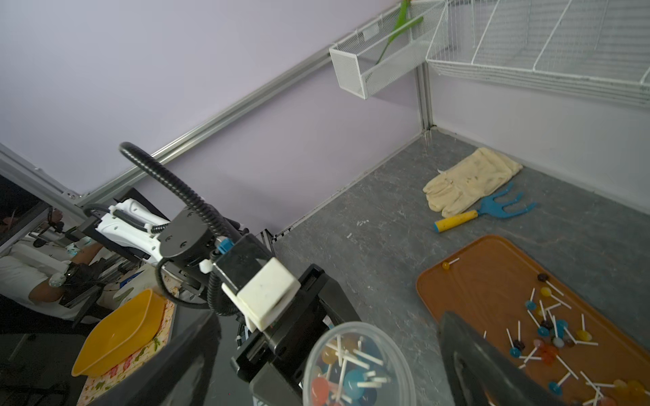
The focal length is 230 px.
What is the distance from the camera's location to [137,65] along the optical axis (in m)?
0.49

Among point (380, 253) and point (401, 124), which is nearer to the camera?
point (380, 253)

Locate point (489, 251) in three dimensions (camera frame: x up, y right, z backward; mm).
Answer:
(-110, 355, -497)

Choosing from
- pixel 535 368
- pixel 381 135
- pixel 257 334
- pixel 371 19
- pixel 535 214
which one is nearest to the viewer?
pixel 257 334

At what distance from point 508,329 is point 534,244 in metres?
0.18

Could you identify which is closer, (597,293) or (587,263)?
(597,293)

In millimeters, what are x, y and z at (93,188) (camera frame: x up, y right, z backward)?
(21, -574, -559)

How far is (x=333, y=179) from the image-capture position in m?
0.83

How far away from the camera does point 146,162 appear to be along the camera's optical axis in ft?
0.56

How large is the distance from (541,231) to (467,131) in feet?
1.21

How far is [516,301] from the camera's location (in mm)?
423

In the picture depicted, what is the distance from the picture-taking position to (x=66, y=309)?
1.01 metres

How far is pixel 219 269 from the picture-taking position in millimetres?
141

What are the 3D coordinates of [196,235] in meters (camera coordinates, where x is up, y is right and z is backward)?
(-0.031, -0.114, -0.199)

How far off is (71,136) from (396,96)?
0.87m

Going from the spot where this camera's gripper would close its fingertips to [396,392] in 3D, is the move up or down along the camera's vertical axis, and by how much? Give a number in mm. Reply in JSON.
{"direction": "down", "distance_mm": 56}

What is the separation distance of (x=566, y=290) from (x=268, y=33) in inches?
31.34

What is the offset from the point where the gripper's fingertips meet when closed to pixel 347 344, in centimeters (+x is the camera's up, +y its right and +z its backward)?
(-3.6, 1.3, -4.9)

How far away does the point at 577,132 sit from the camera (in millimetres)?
483

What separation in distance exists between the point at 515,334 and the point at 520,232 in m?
0.21

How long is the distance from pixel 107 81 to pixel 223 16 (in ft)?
0.92

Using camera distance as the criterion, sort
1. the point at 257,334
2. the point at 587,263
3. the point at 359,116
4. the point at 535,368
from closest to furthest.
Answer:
the point at 257,334, the point at 535,368, the point at 587,263, the point at 359,116

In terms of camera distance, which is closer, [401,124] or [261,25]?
[261,25]

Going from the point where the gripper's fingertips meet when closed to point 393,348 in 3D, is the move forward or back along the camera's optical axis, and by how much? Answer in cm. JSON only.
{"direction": "forward", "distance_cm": 3.2}

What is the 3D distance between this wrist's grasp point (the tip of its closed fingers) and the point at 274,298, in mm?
50

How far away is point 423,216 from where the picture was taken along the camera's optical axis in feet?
2.03

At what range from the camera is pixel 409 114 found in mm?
838
